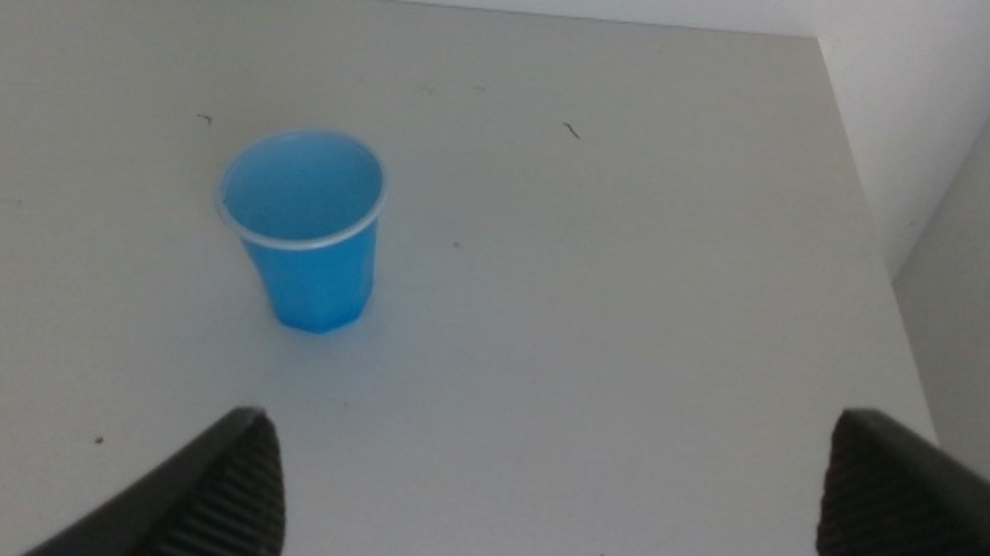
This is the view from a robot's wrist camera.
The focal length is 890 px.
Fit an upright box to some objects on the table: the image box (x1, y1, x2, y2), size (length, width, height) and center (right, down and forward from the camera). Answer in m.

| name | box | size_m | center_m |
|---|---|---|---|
| blue plastic cup | [216, 129, 384, 334] | [0.067, 0.066, 0.079] | [-0.086, -0.014, 0.417] |

